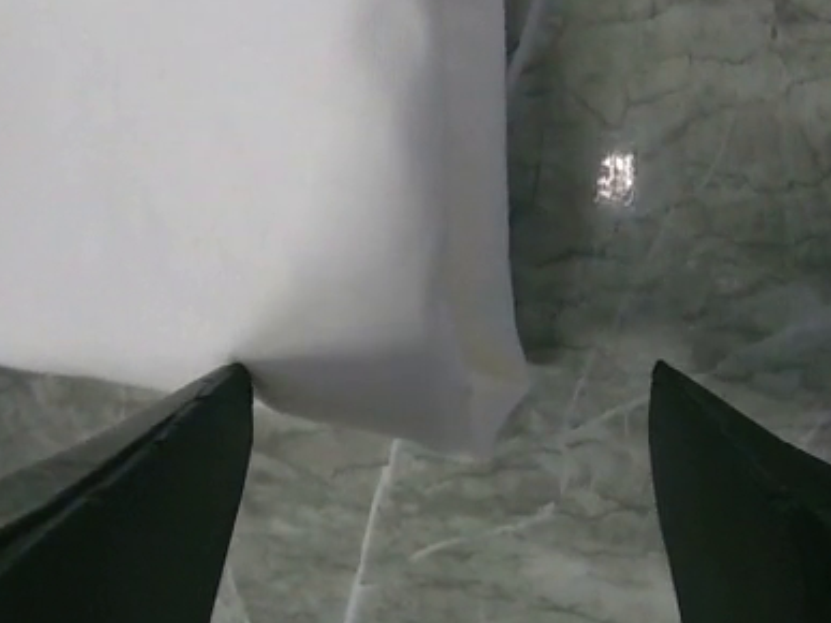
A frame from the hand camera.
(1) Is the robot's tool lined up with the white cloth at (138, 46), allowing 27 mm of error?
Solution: No.
